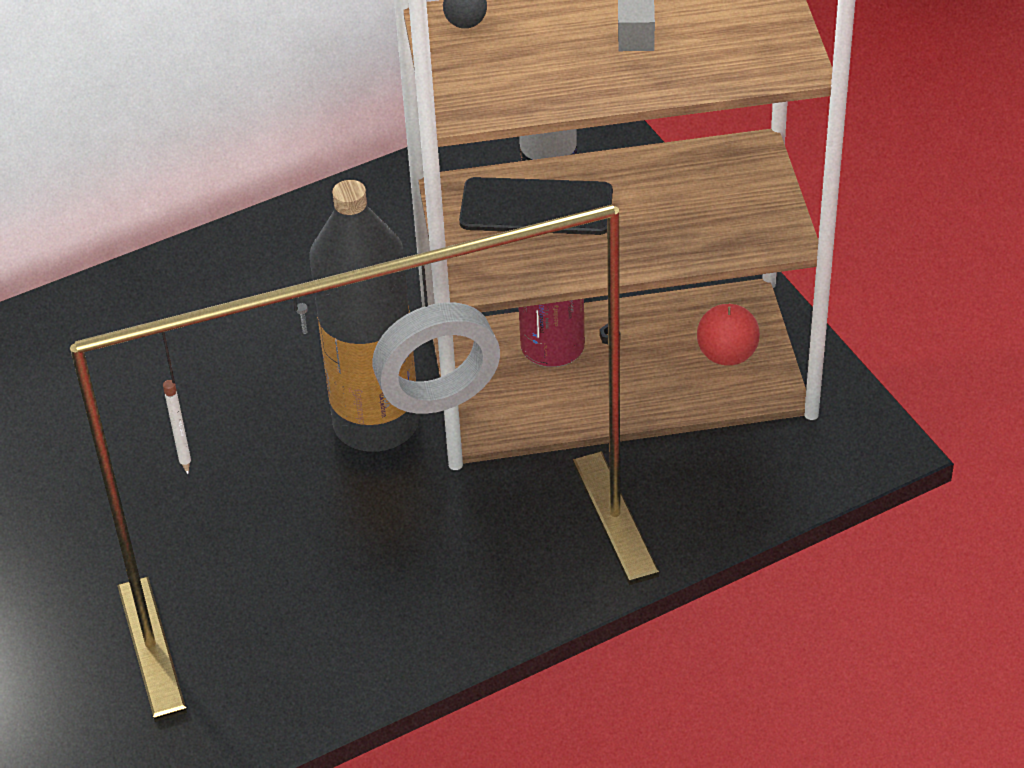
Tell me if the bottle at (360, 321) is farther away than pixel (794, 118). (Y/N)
N
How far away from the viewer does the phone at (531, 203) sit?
7.4 feet
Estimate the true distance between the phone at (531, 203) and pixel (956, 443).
3.8 feet
